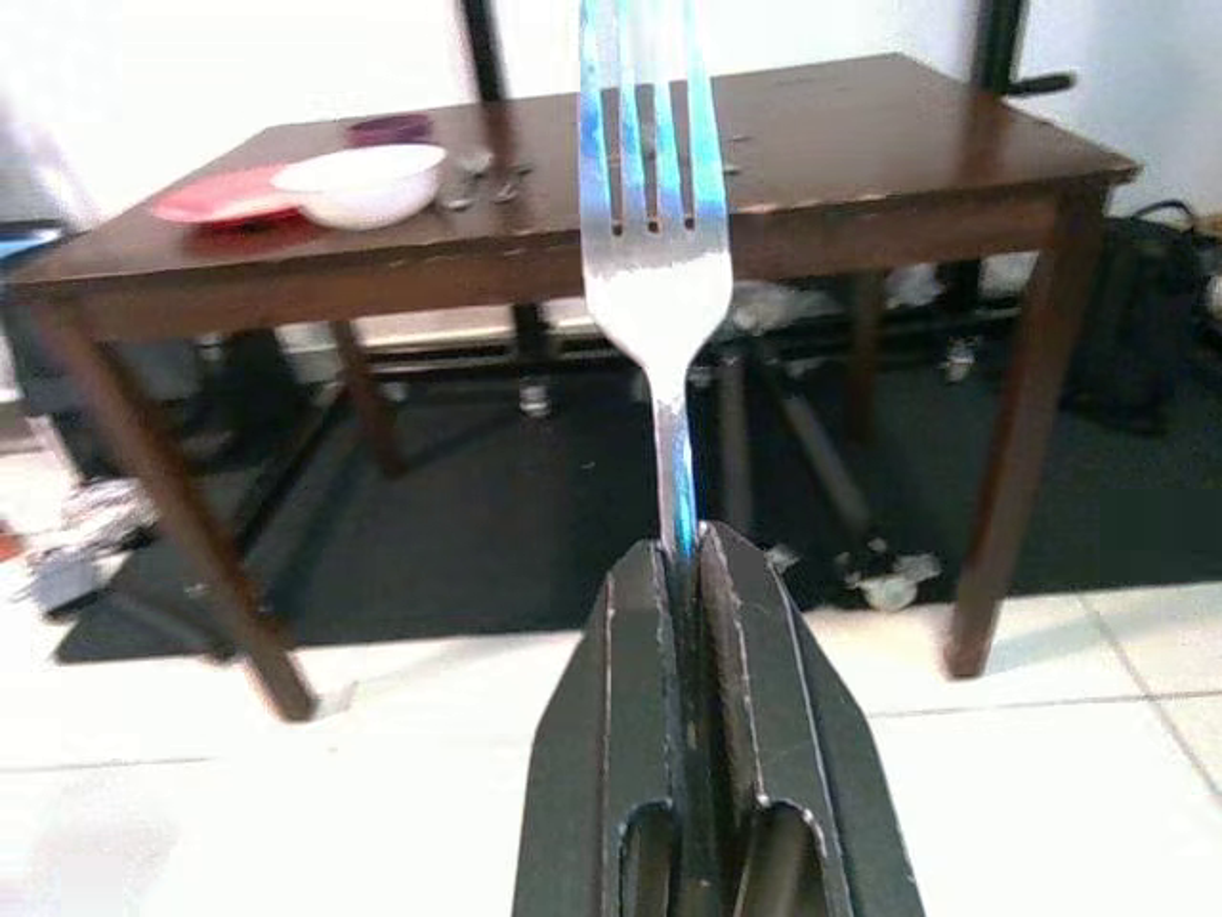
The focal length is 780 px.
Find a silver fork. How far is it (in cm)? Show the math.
Location: (655, 268)
Endpoints: (587, 304), (729, 296)
Apparent span = √((729 - 587)² + (304 - 296)²) = 142 px
Physical span ≈ 2.4 cm
Distance = focal length · physical span / apparent span = 780 · 2.4 / 142 = 13.2 cm
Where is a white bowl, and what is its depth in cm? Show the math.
Location: (375, 201)
Endpoints: (293, 198), (439, 177)
Apparent span = √((439 - 293)² + (198 - 177)²) = 148 px
Physical span ≈ 13.1 cm
Distance = focal length · physical span / apparent span = 780 · 13.1 / 148 = 69.0 cm
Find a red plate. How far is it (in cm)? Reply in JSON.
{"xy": [226, 199], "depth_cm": 78.5}
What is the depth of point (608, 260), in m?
0.130
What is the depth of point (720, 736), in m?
0.081
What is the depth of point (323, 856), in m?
0.885
